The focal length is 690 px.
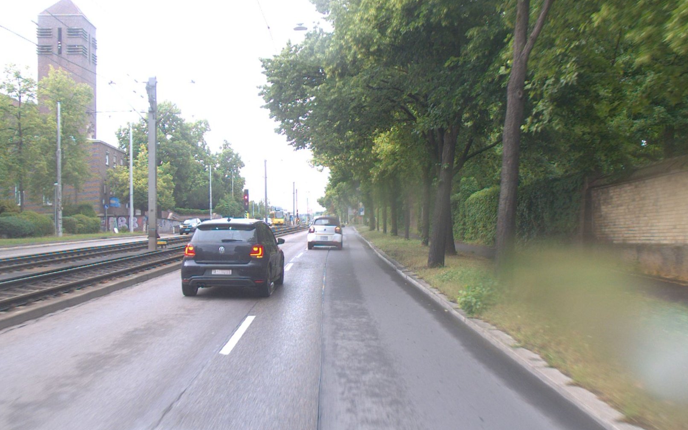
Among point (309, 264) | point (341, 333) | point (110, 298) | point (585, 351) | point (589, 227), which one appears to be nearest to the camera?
point (585, 351)

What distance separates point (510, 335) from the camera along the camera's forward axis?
853 cm

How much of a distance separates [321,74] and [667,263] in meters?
11.3

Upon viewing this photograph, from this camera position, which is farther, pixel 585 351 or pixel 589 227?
pixel 589 227

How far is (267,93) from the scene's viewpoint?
879 inches

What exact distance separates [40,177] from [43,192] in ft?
12.8

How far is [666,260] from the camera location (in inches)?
635

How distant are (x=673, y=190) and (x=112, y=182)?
224ft

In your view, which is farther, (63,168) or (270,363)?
(63,168)

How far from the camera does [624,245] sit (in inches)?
722

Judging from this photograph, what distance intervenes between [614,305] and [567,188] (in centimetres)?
1302

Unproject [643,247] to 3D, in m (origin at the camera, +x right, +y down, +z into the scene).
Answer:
(7.51, 0.77, 17.32)

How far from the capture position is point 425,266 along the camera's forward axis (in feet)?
60.9

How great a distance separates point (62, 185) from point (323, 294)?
184 ft

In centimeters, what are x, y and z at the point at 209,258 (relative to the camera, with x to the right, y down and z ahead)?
(-233, 71, 1193)

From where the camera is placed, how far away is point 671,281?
14924 millimetres

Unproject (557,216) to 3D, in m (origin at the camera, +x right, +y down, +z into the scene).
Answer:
(7.23, 0.04, 23.39)

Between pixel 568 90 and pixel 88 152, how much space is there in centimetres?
5914

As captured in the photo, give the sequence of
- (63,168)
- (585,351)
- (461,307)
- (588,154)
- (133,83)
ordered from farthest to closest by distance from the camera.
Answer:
1. (63,168)
2. (133,83)
3. (588,154)
4. (461,307)
5. (585,351)

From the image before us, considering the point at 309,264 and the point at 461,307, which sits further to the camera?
the point at 309,264

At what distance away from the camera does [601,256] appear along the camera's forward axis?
19.6m

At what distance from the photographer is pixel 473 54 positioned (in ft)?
53.8

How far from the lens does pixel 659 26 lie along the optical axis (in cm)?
851
